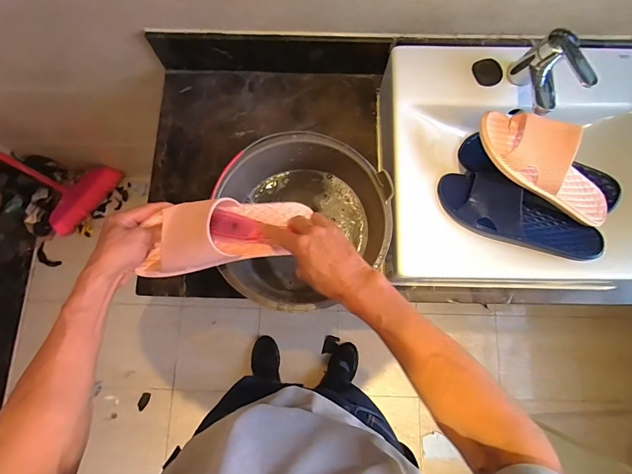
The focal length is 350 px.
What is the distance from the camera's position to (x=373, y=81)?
0.761m

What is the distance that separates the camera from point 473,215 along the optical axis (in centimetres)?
59.3

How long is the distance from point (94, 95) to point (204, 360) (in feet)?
3.504

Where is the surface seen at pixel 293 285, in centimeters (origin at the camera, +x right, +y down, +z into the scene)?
(-3.9, 8.7, 62.4)

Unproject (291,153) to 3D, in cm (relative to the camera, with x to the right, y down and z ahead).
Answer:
(-4.1, -14.1, 59.2)

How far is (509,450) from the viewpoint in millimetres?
312

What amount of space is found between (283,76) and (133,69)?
808 mm

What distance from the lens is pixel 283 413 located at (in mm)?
384

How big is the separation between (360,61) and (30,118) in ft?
3.978

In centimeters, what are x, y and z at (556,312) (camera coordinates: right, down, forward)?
(91.2, 28.4, 132.9)

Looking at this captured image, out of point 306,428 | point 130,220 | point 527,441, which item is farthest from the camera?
point 130,220

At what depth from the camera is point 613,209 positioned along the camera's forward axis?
0.579m

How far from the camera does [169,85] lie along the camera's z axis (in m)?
0.773

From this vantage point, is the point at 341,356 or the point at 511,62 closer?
the point at 511,62

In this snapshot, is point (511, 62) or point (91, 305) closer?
point (91, 305)

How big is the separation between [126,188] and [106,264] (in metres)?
1.247

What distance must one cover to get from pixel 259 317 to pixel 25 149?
3.563ft

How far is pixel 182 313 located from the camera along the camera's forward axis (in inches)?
54.26

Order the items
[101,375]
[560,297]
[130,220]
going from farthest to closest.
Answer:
[101,375]
[560,297]
[130,220]

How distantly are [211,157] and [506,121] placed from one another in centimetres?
56.3

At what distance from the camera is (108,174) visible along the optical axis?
1.471 m

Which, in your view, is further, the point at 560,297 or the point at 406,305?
the point at 560,297

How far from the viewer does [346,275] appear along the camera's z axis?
0.420 metres
